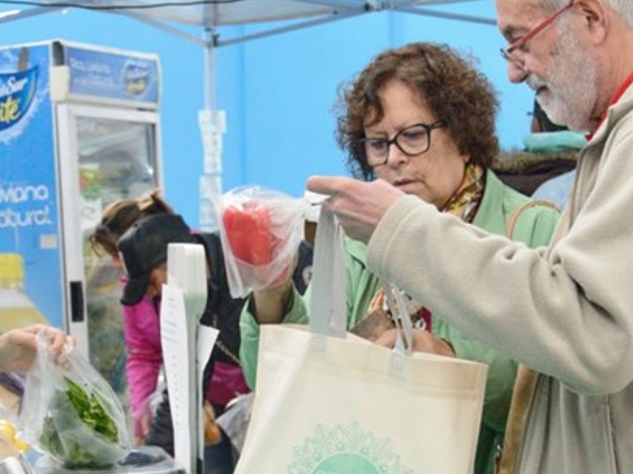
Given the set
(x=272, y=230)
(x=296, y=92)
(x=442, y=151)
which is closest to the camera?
(x=272, y=230)

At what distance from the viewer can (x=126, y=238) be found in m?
4.31

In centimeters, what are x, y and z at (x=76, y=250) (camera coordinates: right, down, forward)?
(-107, 6, 573)

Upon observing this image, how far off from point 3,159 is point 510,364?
4.34 meters

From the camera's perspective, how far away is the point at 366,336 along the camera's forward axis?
1.89m

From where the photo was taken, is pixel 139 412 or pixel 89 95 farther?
pixel 89 95

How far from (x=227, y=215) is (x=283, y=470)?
0.40m

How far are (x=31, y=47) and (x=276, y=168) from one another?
4.15 m

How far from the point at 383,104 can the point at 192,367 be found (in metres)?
0.57

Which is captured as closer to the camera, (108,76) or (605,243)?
(605,243)

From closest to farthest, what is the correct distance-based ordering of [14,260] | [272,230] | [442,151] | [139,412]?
[272,230], [442,151], [139,412], [14,260]

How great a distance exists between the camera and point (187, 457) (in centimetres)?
229

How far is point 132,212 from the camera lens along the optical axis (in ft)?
15.7

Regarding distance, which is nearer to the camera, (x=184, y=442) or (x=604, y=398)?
(x=604, y=398)

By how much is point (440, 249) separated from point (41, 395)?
112 cm

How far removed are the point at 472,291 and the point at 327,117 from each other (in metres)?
8.15

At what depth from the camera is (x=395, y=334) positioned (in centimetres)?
176

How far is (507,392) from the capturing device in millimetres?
1938

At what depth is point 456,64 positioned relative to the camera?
229 cm

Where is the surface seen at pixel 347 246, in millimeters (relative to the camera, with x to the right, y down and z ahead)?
(53, 16, 2224)

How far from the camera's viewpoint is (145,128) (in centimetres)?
637

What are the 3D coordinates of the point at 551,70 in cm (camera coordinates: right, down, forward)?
(31, -22, 172)

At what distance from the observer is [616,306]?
4.75 ft
